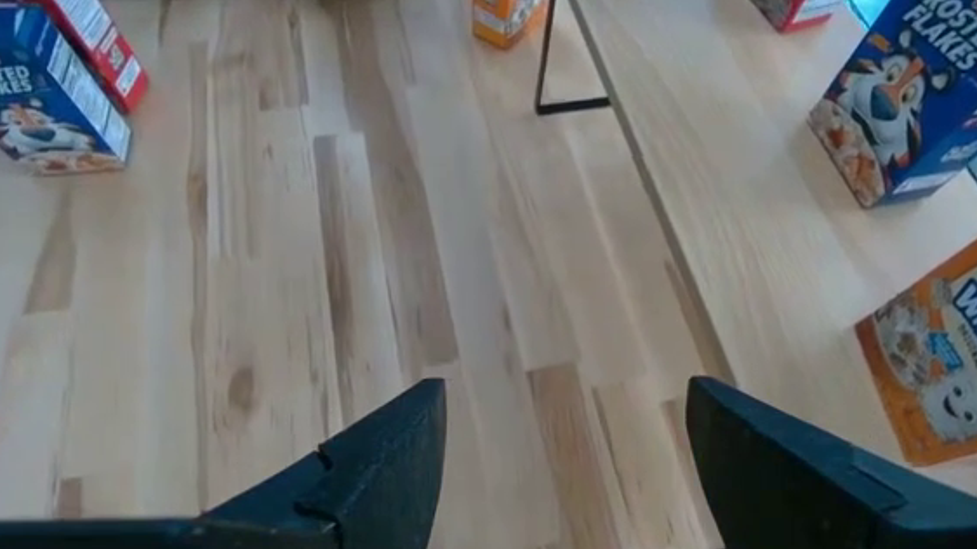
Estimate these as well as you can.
distance from camera to the blue cereal box seen at [955, 65]? -> 25.0cm
Is the blue cereal box seen at [955, 65] higher or lower than the gripper's aim point in the wrist camera, and by what distance? -> 6.8cm up
Lateral offset direction of the orange box seen at [963, 343] relative to the TCP: left or right? -> right
Would the hand remain short of the orange box seen at [963, 343] following a 20cm forward move along its axis? -> no
Check: the blue cereal box seen at [955, 65] lies to the left of the end effector? -> no
